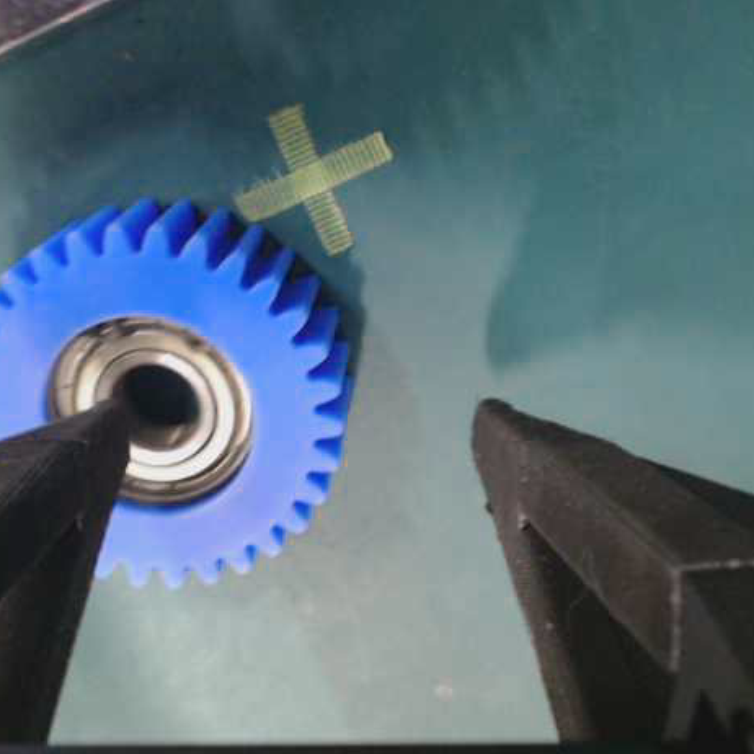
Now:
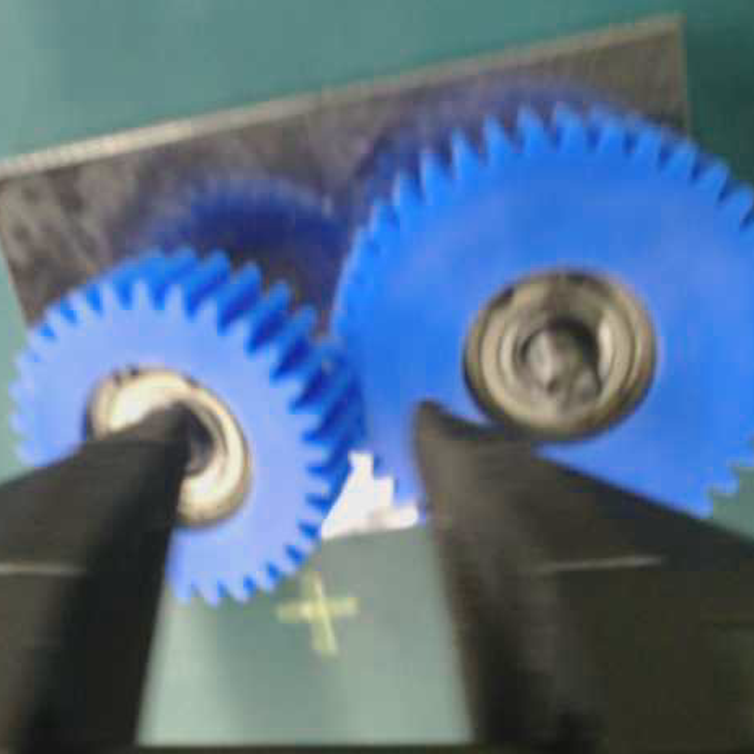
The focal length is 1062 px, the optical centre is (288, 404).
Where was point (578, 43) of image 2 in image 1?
out of view
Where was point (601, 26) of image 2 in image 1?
out of view
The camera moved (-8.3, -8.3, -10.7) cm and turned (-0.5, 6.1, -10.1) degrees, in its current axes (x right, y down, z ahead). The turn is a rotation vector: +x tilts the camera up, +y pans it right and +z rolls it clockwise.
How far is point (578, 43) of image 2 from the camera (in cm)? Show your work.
In image 1: out of view, so can't triangulate
Estimated depth: about 21.1 cm
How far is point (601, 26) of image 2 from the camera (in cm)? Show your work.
In image 1: out of view, so can't triangulate
Estimated depth: about 22.1 cm
